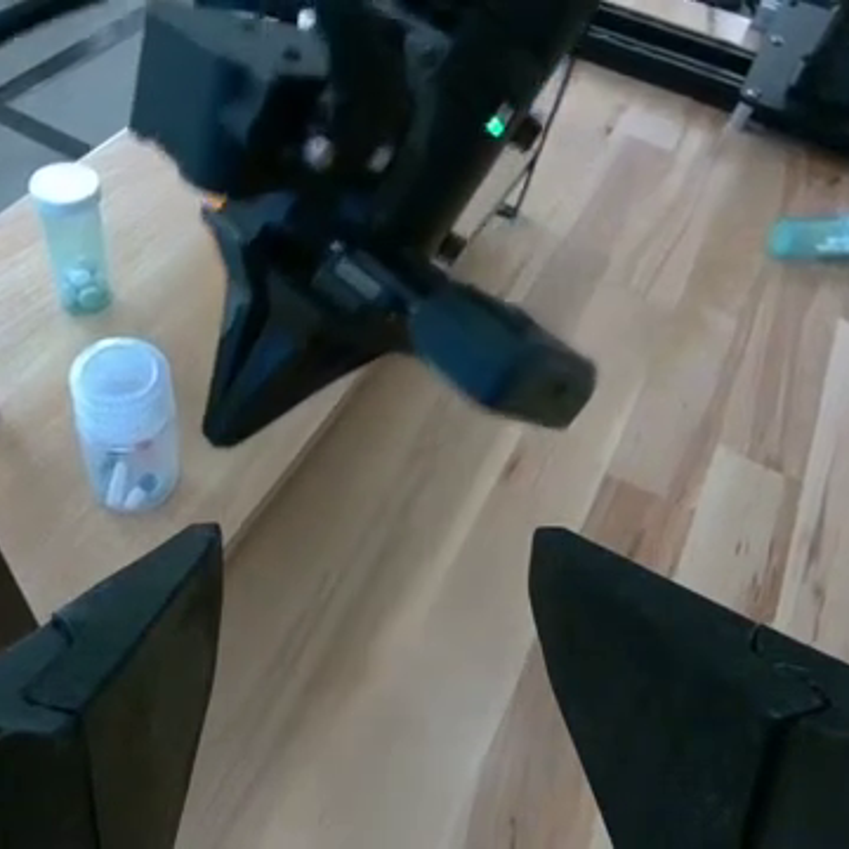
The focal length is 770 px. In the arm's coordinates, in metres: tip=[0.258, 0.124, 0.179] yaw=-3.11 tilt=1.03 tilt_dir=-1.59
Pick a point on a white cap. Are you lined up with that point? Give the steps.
White cap: pixel (119, 373)
Where the gripper would land if lowered vertically: (306, 841)
Offset right in the picture ≈ -0.067 m
Offset up in the picture ≈ 0.108 m
Picture right, in the arm's axes = (cos(yaw), sin(yaw)) = (cos(-3.11), sin(-3.11)) = (-1.000, -0.032)
Picture up, in the arm's axes = (-sin(yaw), cos(yaw)) = (0.032, -1.000)
Move = offset right * picture right + offset up * picture up = -0.067 * (-1.000, -0.032) + 0.108 * (0.032, -1.000) = (0.070, -0.106) m
Goal = tip + move = (0.258, 0.124) + (0.070, -0.106) = (0.328, 0.018) m
Distance to move = sqrt(0.070^2 + (-0.106)^2) = 0.127 m
Lined up (within 0.02 m)? 0.127 >= 0.02, so no
